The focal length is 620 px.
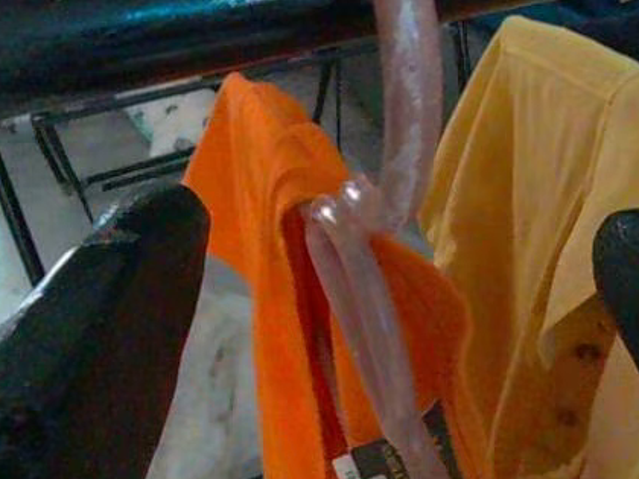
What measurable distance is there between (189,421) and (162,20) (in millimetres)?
916

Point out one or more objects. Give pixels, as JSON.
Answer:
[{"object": "pink hanger", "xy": [397, 55]}]

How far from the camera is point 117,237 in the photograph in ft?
0.260

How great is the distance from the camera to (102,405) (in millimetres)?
69

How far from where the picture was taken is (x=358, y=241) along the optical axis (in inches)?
4.36

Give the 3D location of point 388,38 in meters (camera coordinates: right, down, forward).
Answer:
(0.009, -0.027, 0.081)

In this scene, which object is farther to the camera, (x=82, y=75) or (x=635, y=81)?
(x=635, y=81)

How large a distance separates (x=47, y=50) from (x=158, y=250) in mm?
31

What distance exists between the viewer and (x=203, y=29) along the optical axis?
3.54 inches

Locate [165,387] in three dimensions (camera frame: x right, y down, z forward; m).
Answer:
(-0.021, 0.020, 0.089)

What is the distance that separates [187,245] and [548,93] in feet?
0.843

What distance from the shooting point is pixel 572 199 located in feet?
0.922

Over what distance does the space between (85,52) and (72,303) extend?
37 mm

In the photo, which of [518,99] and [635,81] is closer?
[635,81]

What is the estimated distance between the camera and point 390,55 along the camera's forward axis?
0.268 ft

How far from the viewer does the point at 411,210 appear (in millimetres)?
92

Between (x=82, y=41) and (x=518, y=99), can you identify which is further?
(x=518, y=99)

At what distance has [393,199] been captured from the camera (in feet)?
0.300
